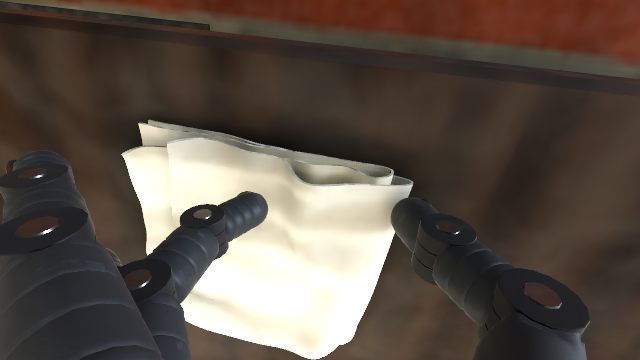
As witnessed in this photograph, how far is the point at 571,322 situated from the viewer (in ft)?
0.24

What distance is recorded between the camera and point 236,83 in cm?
13.2

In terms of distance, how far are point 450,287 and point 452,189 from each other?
0.06 meters

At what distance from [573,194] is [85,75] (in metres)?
0.23

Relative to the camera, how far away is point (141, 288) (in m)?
0.08

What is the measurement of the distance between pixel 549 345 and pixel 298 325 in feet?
0.47

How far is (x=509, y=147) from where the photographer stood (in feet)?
0.43

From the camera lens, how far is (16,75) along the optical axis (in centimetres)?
14.2

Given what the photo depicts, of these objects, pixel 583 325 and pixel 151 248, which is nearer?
pixel 583 325

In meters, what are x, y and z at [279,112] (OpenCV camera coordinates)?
(-0.018, -0.030, 0.136)

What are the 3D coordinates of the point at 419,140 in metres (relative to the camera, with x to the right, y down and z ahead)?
(0.044, -0.018, 0.134)

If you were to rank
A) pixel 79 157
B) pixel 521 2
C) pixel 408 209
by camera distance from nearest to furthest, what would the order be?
1. pixel 408 209
2. pixel 79 157
3. pixel 521 2

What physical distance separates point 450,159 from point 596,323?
0.450 feet

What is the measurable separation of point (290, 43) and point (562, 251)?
6.57 inches

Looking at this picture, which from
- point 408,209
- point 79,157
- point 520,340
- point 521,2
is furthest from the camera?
point 521,2

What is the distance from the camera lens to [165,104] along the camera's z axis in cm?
14.0

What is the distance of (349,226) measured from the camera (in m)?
0.14

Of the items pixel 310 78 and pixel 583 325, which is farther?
pixel 310 78

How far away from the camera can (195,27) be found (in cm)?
89.5

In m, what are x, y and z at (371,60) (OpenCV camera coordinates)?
(0.021, -0.049, 0.123)

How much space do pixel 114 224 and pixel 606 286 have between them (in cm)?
27.4

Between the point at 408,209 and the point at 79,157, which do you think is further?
the point at 79,157

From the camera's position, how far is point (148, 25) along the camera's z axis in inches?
5.81
